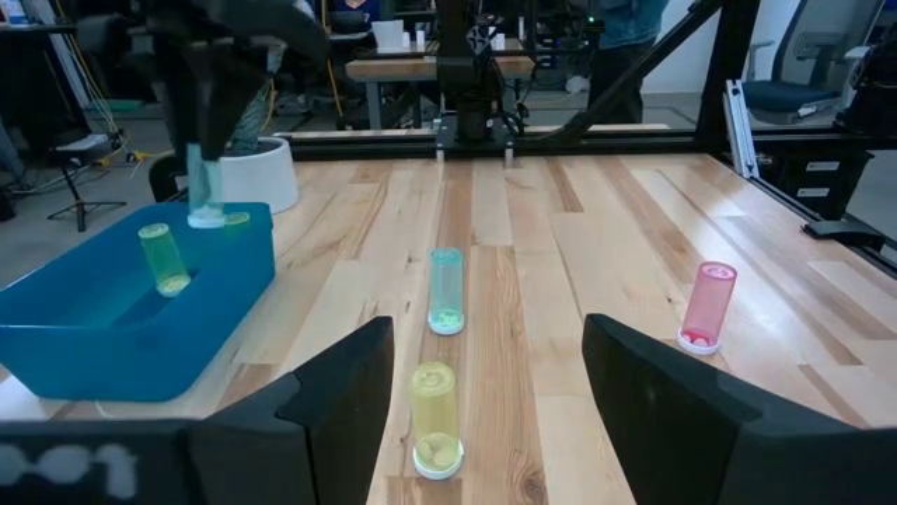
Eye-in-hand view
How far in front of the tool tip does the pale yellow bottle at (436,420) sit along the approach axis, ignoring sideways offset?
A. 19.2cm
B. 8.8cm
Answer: B
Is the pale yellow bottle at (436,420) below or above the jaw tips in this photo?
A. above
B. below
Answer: B
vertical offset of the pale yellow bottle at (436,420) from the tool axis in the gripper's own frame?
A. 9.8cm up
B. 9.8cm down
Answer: B
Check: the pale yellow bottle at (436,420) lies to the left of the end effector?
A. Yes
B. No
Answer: A
